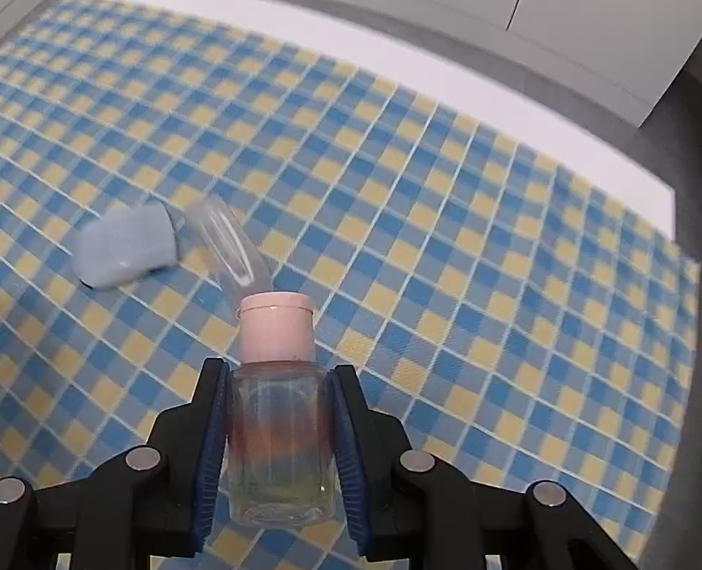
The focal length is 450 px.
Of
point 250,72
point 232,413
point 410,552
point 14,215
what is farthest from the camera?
point 250,72

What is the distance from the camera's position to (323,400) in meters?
0.116

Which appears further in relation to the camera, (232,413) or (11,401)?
(11,401)

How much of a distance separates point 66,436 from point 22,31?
38.7 centimetres

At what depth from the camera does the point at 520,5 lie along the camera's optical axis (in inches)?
36.96

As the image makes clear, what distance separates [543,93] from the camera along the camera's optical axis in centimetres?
105.2

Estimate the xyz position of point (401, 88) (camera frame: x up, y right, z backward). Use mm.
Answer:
(139, 40, -296)

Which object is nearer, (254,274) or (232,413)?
(232,413)

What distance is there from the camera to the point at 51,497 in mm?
61

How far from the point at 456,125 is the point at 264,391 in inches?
9.59

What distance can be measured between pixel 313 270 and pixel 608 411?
0.646 feet

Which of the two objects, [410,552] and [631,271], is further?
[631,271]

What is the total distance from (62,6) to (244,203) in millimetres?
326

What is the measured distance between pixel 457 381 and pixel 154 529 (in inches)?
7.31

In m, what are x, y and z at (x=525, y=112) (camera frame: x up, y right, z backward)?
(0.127, 0.137, -0.303)

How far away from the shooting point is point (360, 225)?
0.251 metres

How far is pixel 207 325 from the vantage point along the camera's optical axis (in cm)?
21.8

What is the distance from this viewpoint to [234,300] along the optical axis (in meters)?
0.225

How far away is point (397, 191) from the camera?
0.263m

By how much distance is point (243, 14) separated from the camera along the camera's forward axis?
314 millimetres

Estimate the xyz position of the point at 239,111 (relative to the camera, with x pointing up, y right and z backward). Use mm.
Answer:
(115, -71, -272)

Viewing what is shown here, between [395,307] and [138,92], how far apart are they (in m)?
0.231

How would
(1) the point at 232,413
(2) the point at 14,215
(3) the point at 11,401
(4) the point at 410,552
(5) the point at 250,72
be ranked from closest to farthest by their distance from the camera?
(4) the point at 410,552
(1) the point at 232,413
(3) the point at 11,401
(2) the point at 14,215
(5) the point at 250,72
